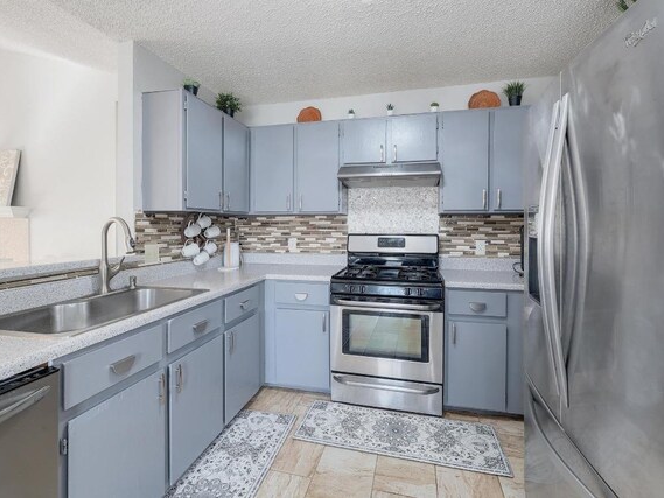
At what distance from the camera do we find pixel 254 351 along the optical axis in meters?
2.40

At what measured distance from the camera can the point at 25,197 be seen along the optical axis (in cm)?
306

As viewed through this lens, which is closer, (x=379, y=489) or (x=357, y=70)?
(x=379, y=489)

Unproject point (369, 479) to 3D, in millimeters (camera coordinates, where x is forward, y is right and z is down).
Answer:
(1705, 187, 1149)

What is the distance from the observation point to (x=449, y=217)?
9.15ft

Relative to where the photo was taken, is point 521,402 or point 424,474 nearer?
point 424,474

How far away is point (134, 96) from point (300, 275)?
5.13ft

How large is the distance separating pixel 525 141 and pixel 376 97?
1791 mm

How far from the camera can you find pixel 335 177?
9.01ft

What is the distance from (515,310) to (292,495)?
1.64 meters

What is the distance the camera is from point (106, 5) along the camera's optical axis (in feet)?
5.94

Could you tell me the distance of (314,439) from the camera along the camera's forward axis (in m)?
2.01

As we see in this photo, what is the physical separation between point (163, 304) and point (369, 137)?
190cm

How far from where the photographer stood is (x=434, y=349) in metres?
2.20

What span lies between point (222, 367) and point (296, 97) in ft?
7.56

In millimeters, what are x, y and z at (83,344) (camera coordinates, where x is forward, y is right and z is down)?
(1096, -792, 305)

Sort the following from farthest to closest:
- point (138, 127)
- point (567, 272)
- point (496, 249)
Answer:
point (496, 249) > point (138, 127) > point (567, 272)

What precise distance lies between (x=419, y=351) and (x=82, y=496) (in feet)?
5.86

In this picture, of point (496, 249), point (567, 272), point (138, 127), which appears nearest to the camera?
point (567, 272)

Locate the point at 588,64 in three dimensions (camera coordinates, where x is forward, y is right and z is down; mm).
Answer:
(909, 683, -490)

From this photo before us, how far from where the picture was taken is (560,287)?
1.01 m

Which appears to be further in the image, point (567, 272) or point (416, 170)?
point (416, 170)

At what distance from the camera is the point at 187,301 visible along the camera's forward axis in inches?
64.3
